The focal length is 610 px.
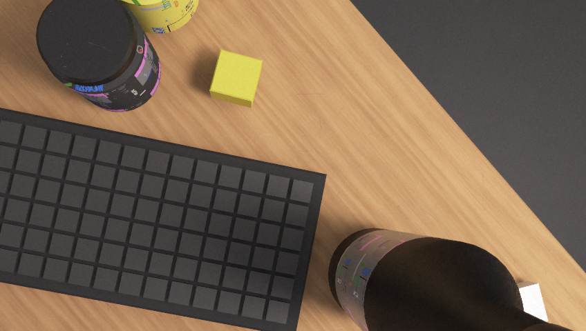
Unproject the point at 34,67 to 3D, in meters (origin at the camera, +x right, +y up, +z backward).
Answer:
(-0.206, 0.078, -0.483)

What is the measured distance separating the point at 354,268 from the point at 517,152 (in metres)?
0.945

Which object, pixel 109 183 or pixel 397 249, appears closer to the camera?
pixel 397 249

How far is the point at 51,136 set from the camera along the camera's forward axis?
0.463 meters

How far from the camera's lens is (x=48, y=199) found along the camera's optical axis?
460 millimetres

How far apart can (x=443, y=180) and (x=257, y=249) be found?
0.164 metres

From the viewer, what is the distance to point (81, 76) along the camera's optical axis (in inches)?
14.85

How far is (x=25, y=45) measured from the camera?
1.586 ft

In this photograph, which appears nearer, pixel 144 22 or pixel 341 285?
pixel 341 285

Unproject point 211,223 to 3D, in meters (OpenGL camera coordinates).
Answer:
(-0.063, -0.045, -0.468)

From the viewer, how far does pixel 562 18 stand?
1.258 m

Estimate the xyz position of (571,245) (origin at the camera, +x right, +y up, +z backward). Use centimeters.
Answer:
(56.3, -16.2, -122.7)

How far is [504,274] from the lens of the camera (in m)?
0.293

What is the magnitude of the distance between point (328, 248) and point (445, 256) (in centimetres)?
20.2

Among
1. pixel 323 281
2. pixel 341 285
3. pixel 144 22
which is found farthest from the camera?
pixel 323 281

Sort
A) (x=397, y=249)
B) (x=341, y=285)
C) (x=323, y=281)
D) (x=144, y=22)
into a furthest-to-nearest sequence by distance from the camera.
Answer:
(x=323, y=281), (x=144, y=22), (x=341, y=285), (x=397, y=249)

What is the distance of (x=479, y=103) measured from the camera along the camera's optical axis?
48.52 inches

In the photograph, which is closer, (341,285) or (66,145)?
(341,285)

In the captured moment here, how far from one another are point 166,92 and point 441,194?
9.45 inches

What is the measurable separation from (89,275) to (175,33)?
203 millimetres

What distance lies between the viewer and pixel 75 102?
483mm

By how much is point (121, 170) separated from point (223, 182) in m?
0.079

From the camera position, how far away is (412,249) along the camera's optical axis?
31.2cm
